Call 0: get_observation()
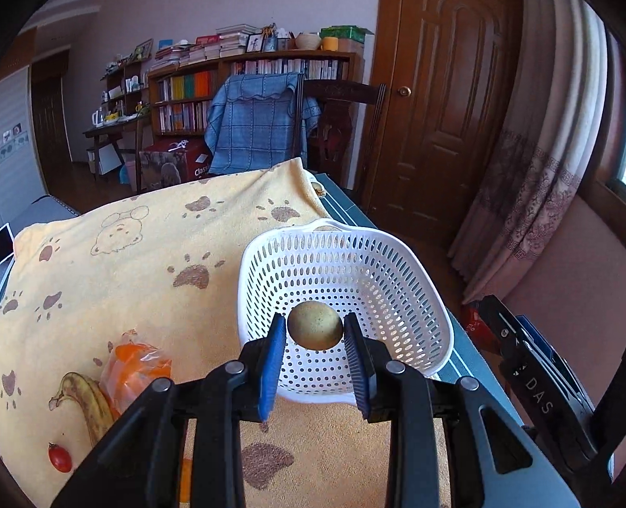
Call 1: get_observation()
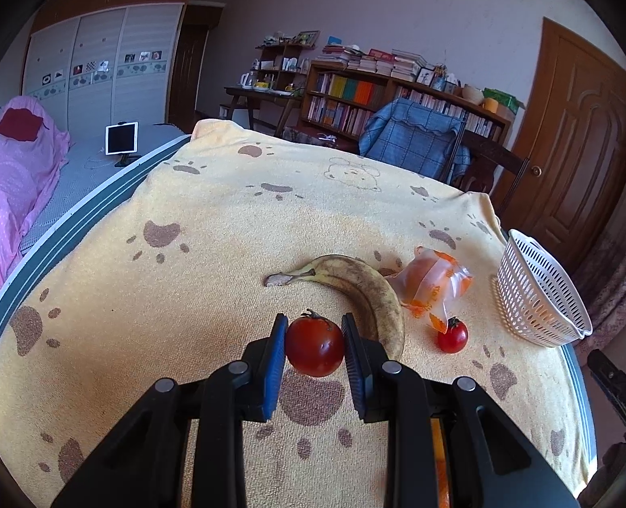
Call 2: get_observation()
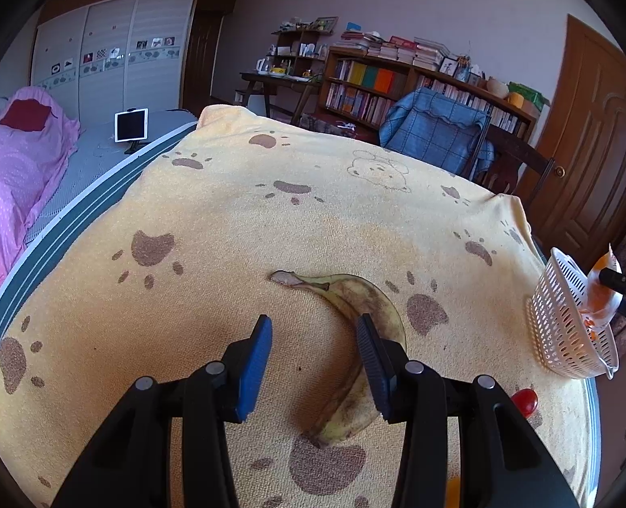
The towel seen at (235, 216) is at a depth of 21 centimetres.
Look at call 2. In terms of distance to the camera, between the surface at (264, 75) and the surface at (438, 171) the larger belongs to the surface at (264, 75).
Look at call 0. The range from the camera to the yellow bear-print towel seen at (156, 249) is 29 centimetres.
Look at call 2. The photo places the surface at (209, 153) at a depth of 31 centimetres.
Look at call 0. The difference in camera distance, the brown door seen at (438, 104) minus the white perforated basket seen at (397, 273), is 82 centimetres.
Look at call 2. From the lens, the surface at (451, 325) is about 18 centimetres away.
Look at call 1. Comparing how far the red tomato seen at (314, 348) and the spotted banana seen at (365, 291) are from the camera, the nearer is the red tomato.
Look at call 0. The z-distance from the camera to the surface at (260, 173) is 45 centimetres.
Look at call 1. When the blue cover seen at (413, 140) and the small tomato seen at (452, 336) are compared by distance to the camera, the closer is the small tomato.
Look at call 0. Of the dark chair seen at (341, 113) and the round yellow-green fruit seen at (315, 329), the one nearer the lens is the round yellow-green fruit.
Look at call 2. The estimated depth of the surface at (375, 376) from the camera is 8 centimetres.
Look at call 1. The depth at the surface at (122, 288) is 15 centimetres.
